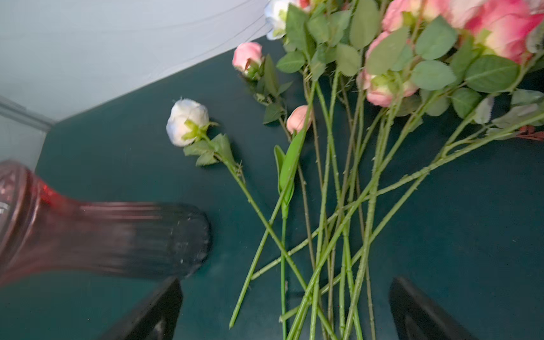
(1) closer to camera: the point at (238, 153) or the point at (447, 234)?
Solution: The point at (447, 234)
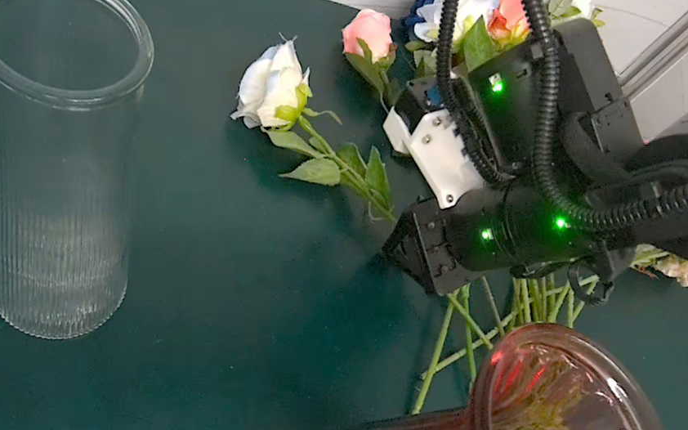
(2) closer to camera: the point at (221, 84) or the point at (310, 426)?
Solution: The point at (310, 426)
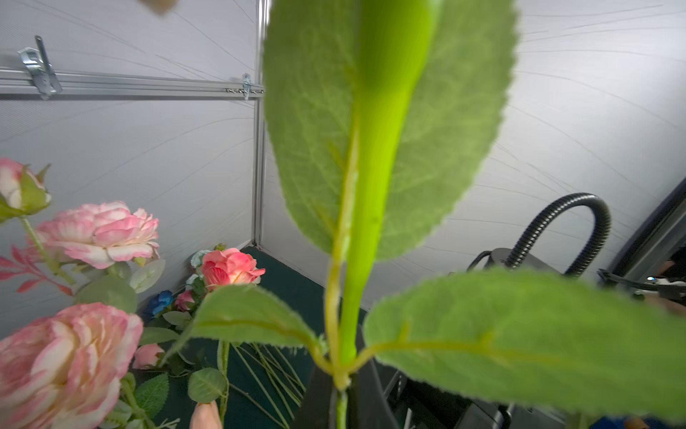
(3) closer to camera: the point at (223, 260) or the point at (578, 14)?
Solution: The point at (223, 260)
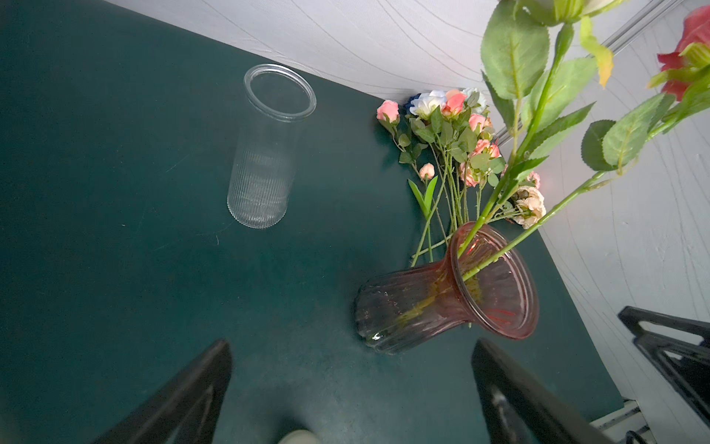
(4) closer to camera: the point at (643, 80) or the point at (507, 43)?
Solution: The point at (507, 43)
